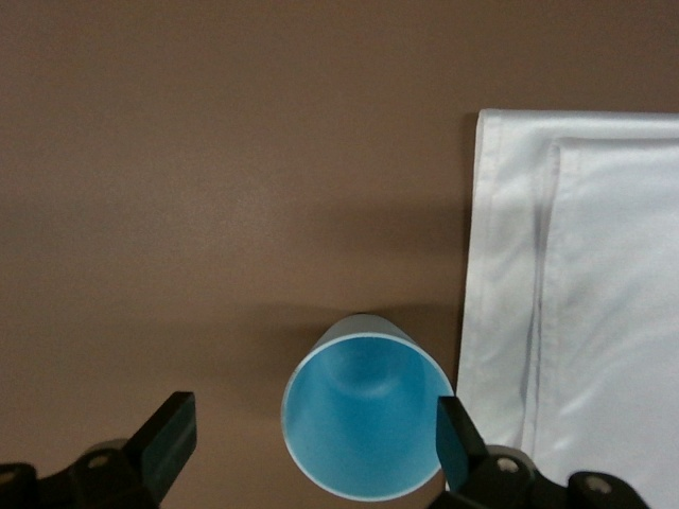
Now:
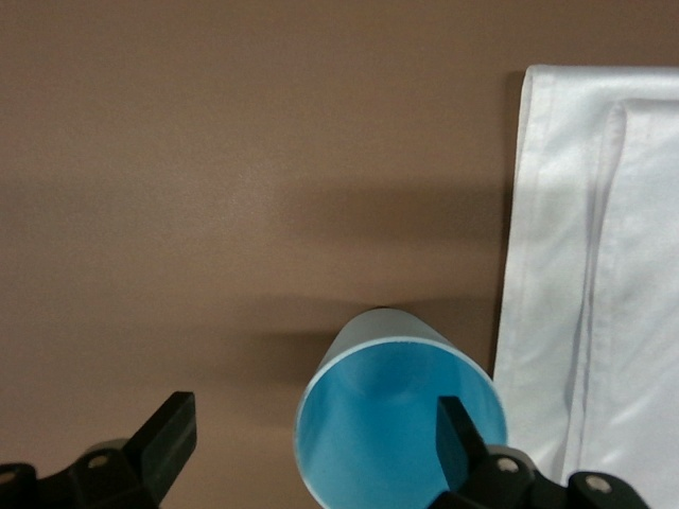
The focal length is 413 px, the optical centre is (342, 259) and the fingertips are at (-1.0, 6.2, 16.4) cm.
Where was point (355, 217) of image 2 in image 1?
[338, 235]
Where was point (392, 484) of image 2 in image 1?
[366, 461]
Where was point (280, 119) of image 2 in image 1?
[273, 152]
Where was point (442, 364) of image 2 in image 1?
[409, 359]
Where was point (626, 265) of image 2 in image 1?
[569, 276]
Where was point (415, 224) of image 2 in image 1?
[389, 240]
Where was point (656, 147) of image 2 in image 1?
[585, 178]
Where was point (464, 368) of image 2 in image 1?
[426, 364]
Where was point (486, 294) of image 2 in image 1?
[450, 301]
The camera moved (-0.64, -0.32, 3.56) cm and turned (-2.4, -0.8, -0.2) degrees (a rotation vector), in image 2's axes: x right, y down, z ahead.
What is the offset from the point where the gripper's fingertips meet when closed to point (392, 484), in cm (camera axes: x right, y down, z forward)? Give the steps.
In image 1: (366, 461)
Lens distortion: small
With the camera's turn undone = (366, 461) rotated by (2.4, 0.8, 0.2) degrees = (371, 440)
Shift in y = 440 - 484 = -44 px
Pixels from centre = 440 - 259 = 181 px
Depth = (focal length · move down - pixels from centre · move ahead) / shift = (413 · (-0.32) - 181 · 3.56) / (-44) = (-132.16 - 644.36) / (-44) = -776.52 / (-44) = 17.6 cm
Right of the camera = (x - centre x) · depth / focal length = (392 - 342) · 17.6 / 413 = 2.1 cm
Down from the camera = (y - centre y) · depth / focal length = (484 - 259) · 17.6 / 413 = 9.6 cm
From the fingertips = (right, down, depth) - fingertips = (2.1, 9.6, 17.6) - (-1.0, 6.2, 16.4) = (3.1, 3.4, 1.2) cm
Would closing now pinch that exact spot? no
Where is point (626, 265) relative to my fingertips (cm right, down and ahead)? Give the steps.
In image 1: (569, 276)
Lens distortion: small
With the camera's turn undone = (569, 276) rotated by (2.4, 0.8, 0.2) degrees = (576, 260)
Shift in x = 576 - 626 = -50 px
Pixels from centre = 576 - 342 = 234 px
Depth = (focal length · move right - pixels from centre · move ahead) / shift = (413 · (-0.64) - 234 · 3.56) / (-50) = (-264.32 - 833.04) / (-50) = -1097.36 / (-50) = 21.9 cm
Right of the camera ≈ 15.2 cm
Down from the camera ≈ 0.4 cm
From the fingertips = (right, down, depth) - fingertips = (15.2, 0.4, 21.9) - (-1.0, 6.2, 16.4) = (16.2, -5.8, 5.5) cm
Would closing now pinch that exact spot? no
